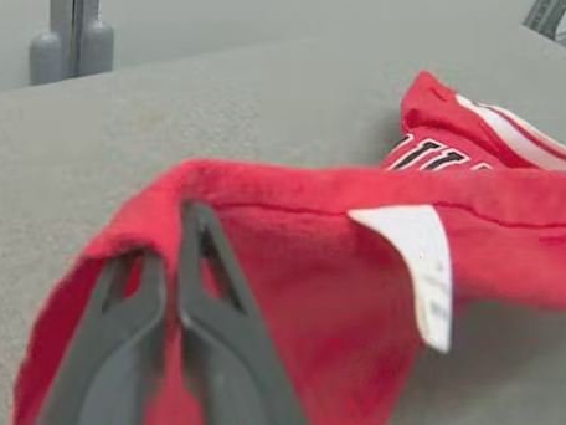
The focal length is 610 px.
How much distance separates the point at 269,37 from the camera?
896 mm

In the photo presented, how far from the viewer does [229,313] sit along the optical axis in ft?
0.265

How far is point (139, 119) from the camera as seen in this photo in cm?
39.7

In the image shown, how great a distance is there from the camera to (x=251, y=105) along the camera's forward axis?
43.9 centimetres

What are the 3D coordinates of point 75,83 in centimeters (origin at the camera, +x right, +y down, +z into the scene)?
(-14.9, -9.3, 41.8)

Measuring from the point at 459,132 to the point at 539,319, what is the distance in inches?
4.56

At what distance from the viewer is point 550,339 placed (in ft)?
1.159

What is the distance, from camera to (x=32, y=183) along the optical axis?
0.331 metres

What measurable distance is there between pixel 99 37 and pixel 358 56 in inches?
13.57

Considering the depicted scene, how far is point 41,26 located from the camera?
0.649 m

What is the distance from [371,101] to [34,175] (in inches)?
10.33

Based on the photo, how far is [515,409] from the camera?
316 millimetres

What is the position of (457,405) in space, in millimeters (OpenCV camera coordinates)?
(80, 90, 306)

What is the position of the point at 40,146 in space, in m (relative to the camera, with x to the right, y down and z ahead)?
(-0.149, -0.041, 0.357)

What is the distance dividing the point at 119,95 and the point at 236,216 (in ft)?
1.051

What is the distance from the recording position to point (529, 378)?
0.331 meters

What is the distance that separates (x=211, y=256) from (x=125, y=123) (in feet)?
1.047
